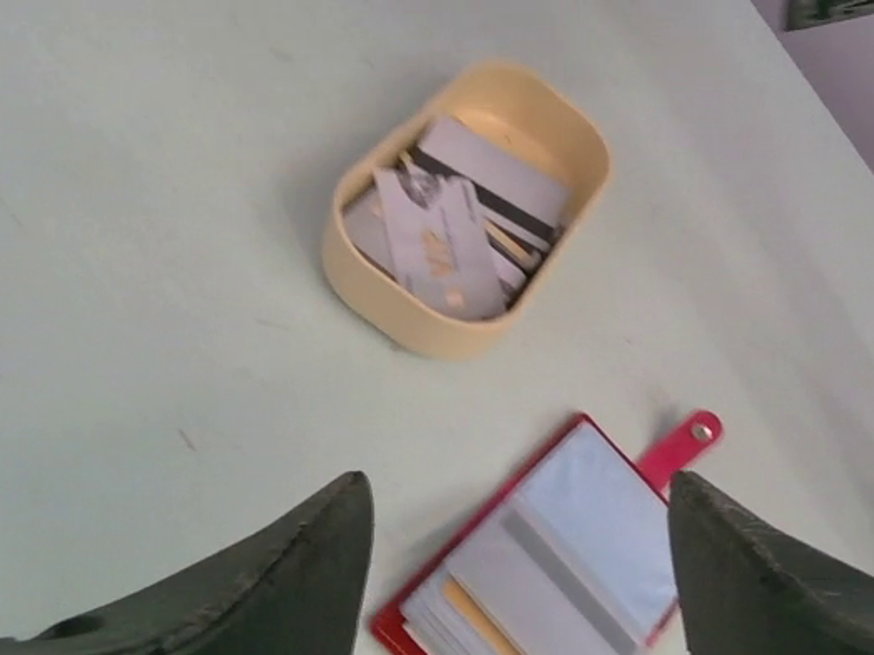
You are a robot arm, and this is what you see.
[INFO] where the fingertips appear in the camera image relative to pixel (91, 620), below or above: Above.
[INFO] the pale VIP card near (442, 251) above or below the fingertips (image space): Above.
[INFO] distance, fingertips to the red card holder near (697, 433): 262 millimeters.
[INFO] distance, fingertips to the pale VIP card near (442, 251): 229 millimeters.
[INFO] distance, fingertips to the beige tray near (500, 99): 346 millimeters.
